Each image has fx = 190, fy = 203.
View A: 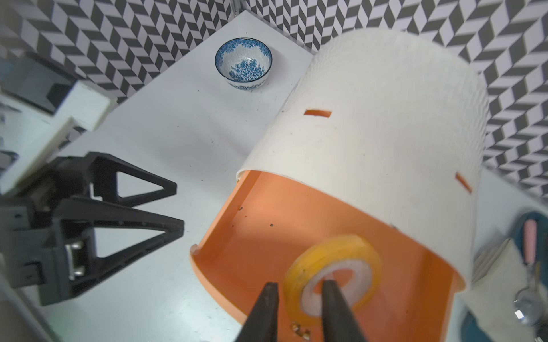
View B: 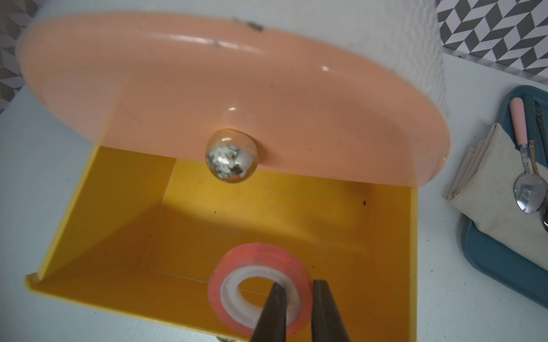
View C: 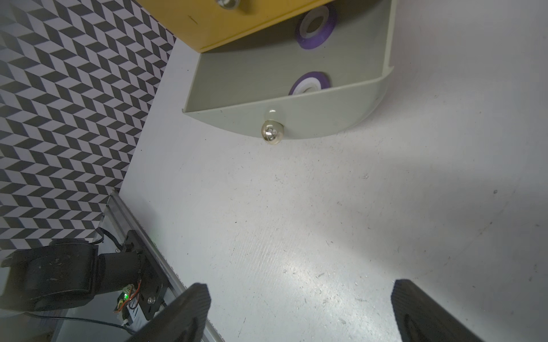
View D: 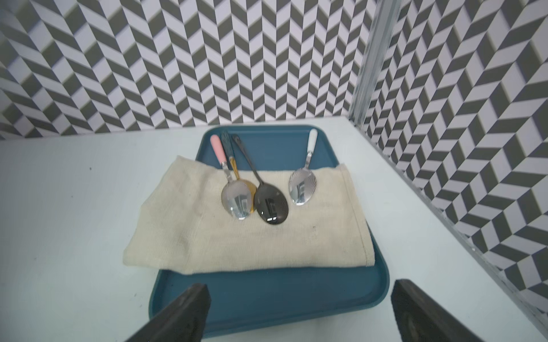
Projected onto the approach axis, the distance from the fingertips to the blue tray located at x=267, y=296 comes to 5cm.
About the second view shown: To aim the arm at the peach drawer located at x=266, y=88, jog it 1cm left and 8cm up.
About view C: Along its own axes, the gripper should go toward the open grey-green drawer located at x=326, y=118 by 3cm right and 6cm up.
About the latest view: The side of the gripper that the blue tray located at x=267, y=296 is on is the left.
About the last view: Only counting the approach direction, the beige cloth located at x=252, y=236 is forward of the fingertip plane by 10cm.
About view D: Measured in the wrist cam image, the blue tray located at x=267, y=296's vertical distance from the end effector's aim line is 8cm down.
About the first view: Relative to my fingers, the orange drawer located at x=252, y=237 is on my left.
